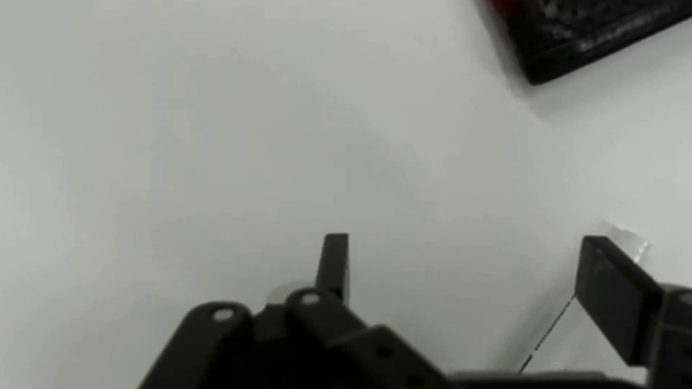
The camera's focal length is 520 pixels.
The marker at 572,346 is how far from the camera? Give it in meters. Roughly is fine. Just the number. 0.23
Checking: how far is the spot at pixel 654,60 from the marker at 572,346? Give it in meters. Roughly is fine. Just the number. 0.13
Tell me the distance from the viewpoint to the spot at pixel 654,60. Give it in meters. Roughly is fine. Just the number. 0.22
Find the distance between the spot at pixel 646,132 and the camera. Give it in meters. Roughly is fine. Just the number. 0.22
Report the point-to-point distance between the spot at pixel 627,195 and the spot at pixel 646,132. Give it in meters. Roughly is fine. Just the number. 0.03
i need the depth for the spot at pixel 463,290
Give it in meters. Roughly is fine. Just the number. 0.23
Along the viewing direction, how far away is the spot at pixel 282,4? Give it in meters. Roughly is fine. Just the number. 0.23
What is the distance between the camera and the spot at pixel 627,195? Give it in meters. Roughly is fine. Just the number. 0.22
